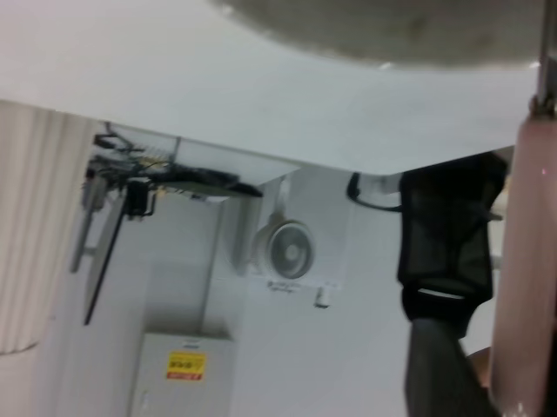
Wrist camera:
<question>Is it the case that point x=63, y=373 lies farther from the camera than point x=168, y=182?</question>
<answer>Yes</answer>
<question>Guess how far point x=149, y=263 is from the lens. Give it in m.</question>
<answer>2.53m</answer>
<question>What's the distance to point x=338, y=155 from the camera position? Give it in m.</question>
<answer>0.65m</answer>
